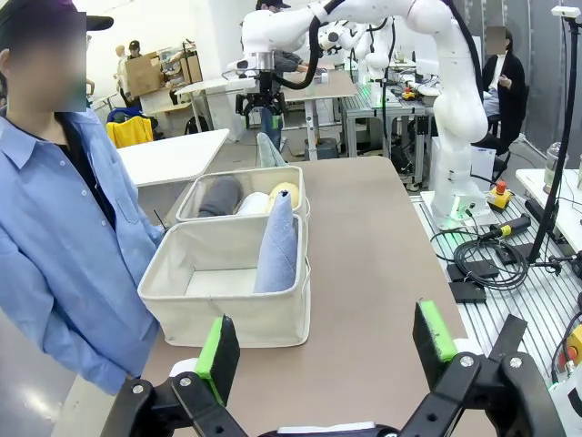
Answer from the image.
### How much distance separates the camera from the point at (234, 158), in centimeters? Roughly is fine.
roughly 370 centimeters

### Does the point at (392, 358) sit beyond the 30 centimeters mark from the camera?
yes

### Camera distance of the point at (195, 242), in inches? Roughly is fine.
roughly 28 inches

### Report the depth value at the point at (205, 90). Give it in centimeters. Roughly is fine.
roughly 365 centimeters

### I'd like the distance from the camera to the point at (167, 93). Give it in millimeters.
roughly 3854 millimeters

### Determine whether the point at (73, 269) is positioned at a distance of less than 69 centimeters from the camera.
yes

